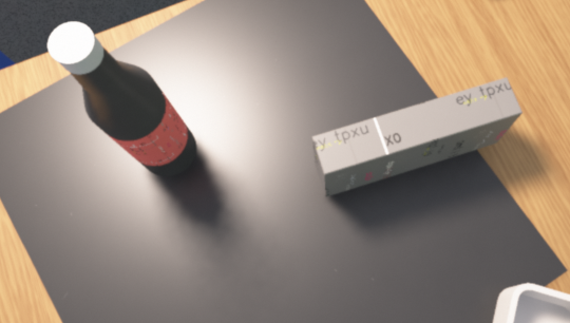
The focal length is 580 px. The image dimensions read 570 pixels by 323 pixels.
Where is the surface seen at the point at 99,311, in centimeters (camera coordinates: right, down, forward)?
(-17.9, 14.6, 57.3)

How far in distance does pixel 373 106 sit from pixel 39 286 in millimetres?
381

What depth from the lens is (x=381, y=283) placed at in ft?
1.83

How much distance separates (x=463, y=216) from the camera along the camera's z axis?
0.57 m

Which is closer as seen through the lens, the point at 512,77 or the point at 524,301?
the point at 524,301

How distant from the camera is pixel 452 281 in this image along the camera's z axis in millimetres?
552

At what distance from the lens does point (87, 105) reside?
1.518 feet

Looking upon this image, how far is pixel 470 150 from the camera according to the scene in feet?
1.91

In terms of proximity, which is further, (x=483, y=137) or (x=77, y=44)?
(x=483, y=137)

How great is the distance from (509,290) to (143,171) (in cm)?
38.2

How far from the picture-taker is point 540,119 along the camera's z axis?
592 mm

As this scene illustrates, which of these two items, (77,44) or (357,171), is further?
(357,171)

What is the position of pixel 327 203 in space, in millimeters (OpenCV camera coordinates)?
(44, 42, 584)

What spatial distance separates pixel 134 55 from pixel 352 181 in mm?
282

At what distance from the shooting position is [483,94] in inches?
20.08

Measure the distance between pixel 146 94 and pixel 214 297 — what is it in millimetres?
214

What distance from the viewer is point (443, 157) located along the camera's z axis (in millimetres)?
577
